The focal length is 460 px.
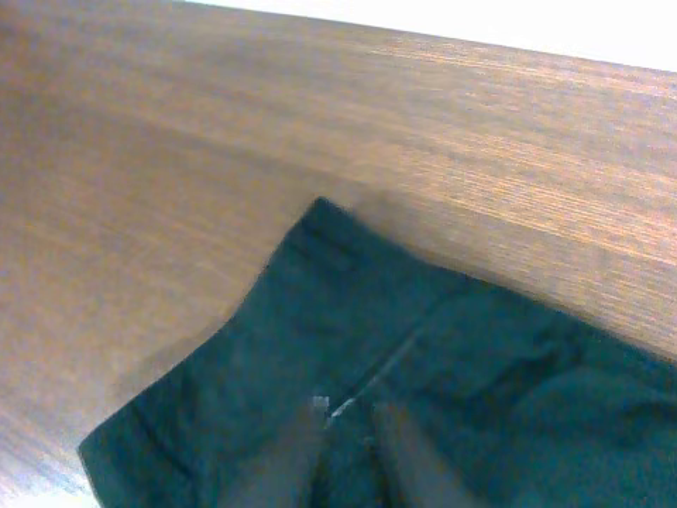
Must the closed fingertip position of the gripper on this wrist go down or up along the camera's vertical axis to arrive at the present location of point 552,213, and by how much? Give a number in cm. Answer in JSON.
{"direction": "up", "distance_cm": 6.1}

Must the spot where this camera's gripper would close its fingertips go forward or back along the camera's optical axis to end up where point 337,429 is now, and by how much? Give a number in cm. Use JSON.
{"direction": "forward", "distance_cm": 17.3}

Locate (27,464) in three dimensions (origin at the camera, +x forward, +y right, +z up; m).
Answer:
(0.307, -0.207, -0.140)

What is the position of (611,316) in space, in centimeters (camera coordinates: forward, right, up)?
(25.9, 15.8, -3.6)

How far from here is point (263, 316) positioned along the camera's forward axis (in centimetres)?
30.9

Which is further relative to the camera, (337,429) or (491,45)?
(491,45)

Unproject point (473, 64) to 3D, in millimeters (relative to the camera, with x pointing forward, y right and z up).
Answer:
(359, 107, 151)

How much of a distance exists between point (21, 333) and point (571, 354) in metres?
0.388

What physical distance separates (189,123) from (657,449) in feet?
1.332

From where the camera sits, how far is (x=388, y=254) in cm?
30.5

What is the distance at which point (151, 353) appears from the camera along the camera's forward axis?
320 millimetres

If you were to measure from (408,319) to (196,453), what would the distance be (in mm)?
153

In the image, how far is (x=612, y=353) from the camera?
9.84 inches

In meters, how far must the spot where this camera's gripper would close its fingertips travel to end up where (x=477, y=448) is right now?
0.183

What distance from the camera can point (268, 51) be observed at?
421 mm

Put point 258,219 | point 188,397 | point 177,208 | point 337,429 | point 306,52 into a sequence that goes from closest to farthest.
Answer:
point 337,429
point 188,397
point 258,219
point 177,208
point 306,52

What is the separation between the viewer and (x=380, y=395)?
10.68 inches

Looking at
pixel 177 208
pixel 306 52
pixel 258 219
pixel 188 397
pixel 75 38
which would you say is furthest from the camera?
pixel 75 38

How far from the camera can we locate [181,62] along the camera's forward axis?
0.445 meters

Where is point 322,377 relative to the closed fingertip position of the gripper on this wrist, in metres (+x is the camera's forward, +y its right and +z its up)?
(0.189, -0.012, -0.042)

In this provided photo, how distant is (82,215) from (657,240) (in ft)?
1.406

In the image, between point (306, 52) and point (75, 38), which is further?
point (75, 38)

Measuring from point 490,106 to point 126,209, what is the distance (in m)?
0.302

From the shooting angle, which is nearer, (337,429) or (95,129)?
(337,429)

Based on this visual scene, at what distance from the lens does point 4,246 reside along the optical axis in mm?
397

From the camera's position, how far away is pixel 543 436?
24.1 cm

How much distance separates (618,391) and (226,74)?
0.394 m
